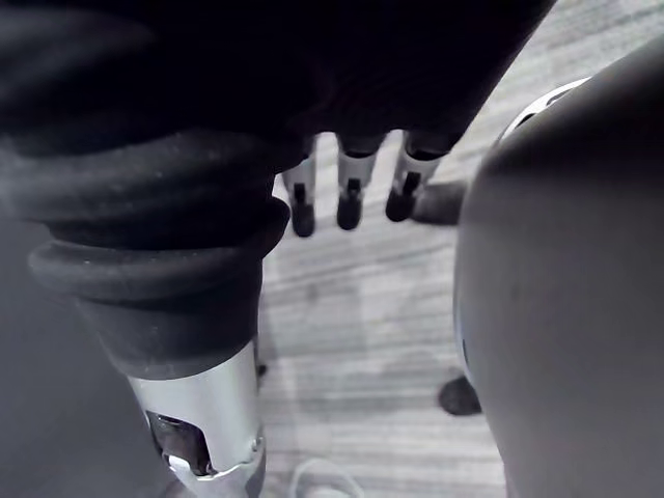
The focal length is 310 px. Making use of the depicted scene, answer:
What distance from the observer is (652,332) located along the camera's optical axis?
107 mm

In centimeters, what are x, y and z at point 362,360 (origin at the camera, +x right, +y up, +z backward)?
(7.6, -19.0, -60.4)

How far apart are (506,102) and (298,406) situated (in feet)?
2.208

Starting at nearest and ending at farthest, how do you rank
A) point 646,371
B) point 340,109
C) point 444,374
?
point 340,109 < point 646,371 < point 444,374

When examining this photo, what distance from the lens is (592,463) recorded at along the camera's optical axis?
12.1 centimetres

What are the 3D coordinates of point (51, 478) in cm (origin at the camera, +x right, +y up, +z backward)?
(-26.2, -20.8, -29.4)

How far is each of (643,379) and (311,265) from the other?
1.752 feet

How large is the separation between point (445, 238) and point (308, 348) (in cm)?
34.6

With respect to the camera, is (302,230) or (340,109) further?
(302,230)

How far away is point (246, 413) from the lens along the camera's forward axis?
9.3 centimetres

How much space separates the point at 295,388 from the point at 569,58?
0.726 m

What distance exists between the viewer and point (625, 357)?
0.114 metres

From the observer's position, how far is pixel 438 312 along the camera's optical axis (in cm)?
53.3

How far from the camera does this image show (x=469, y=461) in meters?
0.543

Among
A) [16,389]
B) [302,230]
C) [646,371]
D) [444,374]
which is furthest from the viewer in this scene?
[444,374]

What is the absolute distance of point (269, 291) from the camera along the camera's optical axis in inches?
26.48

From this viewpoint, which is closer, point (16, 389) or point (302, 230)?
point (302, 230)

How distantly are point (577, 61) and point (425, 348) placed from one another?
0.474 meters

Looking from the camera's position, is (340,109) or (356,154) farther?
(356,154)

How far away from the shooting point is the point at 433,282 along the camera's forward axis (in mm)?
530

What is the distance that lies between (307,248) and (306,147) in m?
0.549

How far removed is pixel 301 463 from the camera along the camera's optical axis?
2.277 feet

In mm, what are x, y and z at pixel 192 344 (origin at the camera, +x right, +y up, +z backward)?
(-31, -20, -75)
